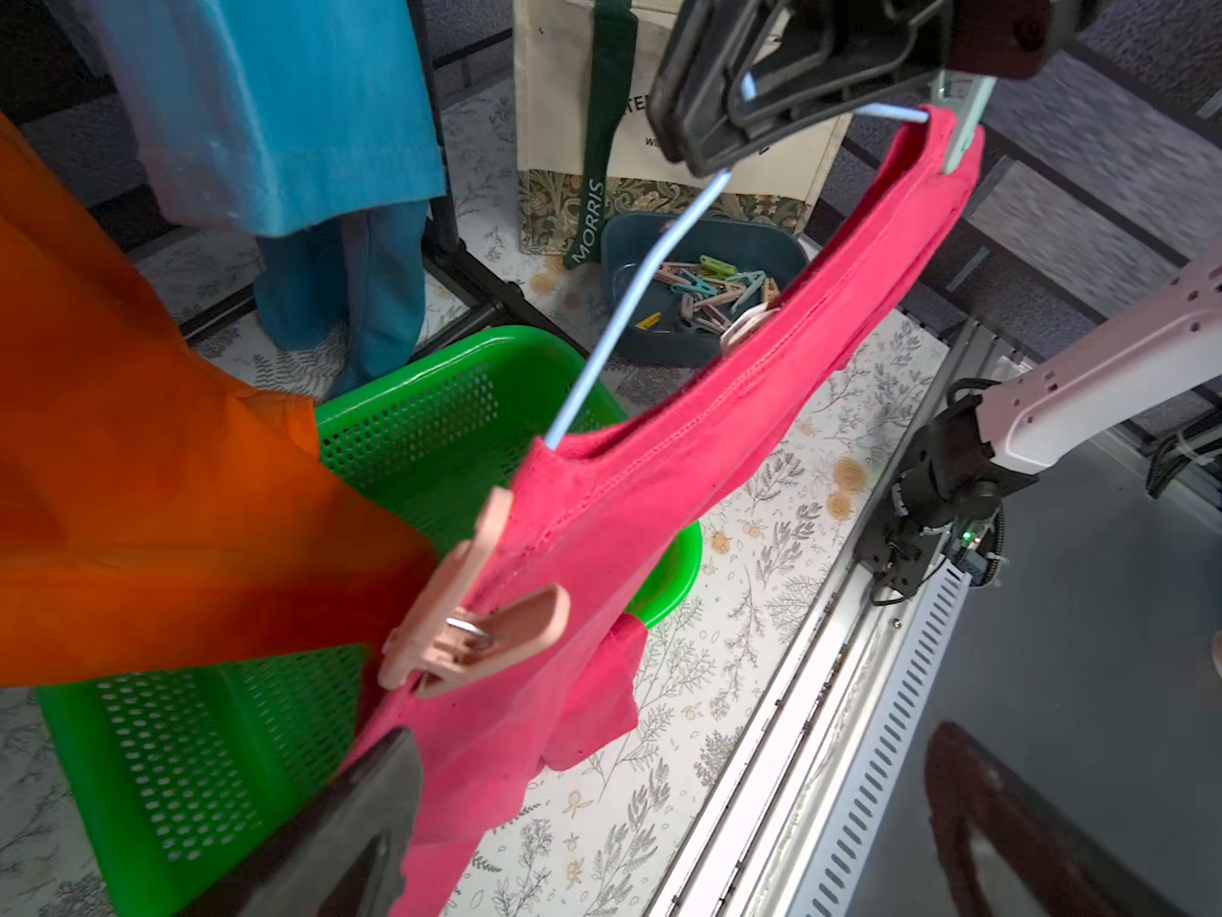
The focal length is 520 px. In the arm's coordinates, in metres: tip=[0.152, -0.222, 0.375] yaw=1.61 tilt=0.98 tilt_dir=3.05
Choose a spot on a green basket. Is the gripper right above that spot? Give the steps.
Green basket: pixel (192, 753)
Where the gripper would land: (582, 756)
Gap right in the image: about -0.245 m
Gap up in the image: about 0.002 m
Image right, in the arm's axes = (cos(yaw), sin(yaw)) = (cos(1.61), sin(1.61)) = (-0.039, 0.999)
Image up, in the arm's axes = (-sin(yaw), cos(yaw)) = (-0.999, -0.039)
Move = gap right * image right + gap up * image up = -0.245 * (-0.039, 0.999) + 0.002 * (-0.999, -0.039) = (0.008, -0.245) m
Goal = tip + move = (0.152, -0.222) + (0.008, -0.245) = (0.160, -0.467) m
Length of the move = sqrt(0.008^2 + (-0.245)^2) = 0.245 m
Lined up (within 0.02 m)? 0.245 >= 0.02, so no
